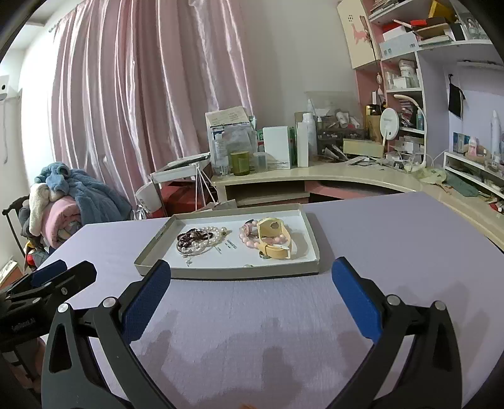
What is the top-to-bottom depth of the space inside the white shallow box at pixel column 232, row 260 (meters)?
0.026m.
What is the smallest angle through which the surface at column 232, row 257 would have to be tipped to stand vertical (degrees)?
89 degrees.
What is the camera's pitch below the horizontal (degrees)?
23 degrees.
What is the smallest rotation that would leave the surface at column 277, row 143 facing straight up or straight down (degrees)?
89 degrees.
